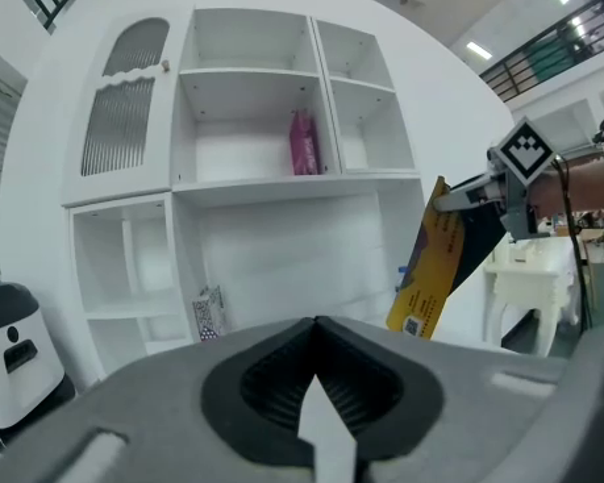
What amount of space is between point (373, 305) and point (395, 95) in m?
0.83

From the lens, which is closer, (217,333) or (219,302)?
(217,333)

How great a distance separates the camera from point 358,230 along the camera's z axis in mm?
790

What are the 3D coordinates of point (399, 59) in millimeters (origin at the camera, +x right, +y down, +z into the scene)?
(557, -1058, 805)

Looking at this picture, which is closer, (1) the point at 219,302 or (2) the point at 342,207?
(1) the point at 219,302

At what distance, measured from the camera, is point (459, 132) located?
0.90m

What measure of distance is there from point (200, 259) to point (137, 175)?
297 millimetres

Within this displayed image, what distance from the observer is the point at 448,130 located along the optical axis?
874mm

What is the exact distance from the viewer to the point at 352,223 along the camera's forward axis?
2.568 ft

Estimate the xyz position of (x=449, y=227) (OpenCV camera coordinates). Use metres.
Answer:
(0.235, -0.020, 0.269)

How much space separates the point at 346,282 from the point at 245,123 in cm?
72.8

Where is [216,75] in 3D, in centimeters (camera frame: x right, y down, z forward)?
(-23.4, -43.0, 40.2)

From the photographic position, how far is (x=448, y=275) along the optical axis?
0.26 m

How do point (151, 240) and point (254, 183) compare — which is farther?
point (151, 240)

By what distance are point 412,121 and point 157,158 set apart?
107.6 centimetres

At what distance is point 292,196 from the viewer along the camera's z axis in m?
0.64

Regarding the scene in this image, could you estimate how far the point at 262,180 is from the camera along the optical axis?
0.43 meters

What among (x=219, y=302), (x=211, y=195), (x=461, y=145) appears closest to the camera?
(x=211, y=195)

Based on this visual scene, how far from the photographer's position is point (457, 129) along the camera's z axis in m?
0.90

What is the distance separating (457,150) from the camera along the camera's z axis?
0.89 m

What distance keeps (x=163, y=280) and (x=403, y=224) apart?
2.836ft

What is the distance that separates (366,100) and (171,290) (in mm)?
920

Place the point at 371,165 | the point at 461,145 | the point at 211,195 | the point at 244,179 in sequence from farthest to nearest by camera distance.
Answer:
1. the point at 461,145
2. the point at 371,165
3. the point at 211,195
4. the point at 244,179
